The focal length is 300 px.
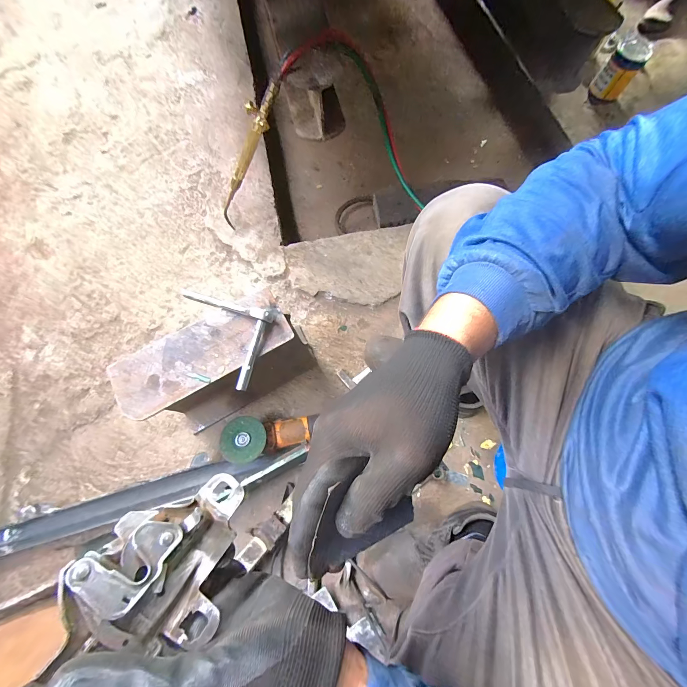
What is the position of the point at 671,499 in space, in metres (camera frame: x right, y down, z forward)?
(0.250, 0.118, 0.230)

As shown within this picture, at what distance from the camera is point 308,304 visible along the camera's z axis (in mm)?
854

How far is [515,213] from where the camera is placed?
0.245m

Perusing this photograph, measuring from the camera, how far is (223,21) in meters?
1.212

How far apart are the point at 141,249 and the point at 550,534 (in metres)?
1.122

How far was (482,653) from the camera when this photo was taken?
0.933 ft

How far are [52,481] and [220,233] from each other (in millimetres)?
766

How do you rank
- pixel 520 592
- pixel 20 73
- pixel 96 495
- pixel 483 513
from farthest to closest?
pixel 20 73
pixel 96 495
pixel 483 513
pixel 520 592

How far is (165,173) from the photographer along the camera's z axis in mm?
993

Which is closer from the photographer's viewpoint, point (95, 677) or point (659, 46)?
point (95, 677)

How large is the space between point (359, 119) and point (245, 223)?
0.560 meters

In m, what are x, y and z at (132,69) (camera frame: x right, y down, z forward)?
(-0.796, -1.034, 1.141)

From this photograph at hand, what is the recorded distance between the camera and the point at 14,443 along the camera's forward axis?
2.455 feet

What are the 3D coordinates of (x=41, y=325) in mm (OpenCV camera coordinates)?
(-841, -50, 842)

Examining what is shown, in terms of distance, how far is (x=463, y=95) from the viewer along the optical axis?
1.258m

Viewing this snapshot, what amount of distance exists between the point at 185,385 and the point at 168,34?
1542 millimetres

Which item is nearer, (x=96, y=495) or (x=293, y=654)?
(x=293, y=654)

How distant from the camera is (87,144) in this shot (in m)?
1.032

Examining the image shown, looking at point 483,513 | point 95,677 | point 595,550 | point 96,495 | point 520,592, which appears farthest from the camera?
point 96,495

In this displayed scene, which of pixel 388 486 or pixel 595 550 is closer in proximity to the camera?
pixel 388 486

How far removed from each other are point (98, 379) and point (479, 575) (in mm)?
938

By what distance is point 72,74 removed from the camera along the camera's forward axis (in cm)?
112.7

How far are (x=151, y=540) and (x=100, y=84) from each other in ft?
5.258
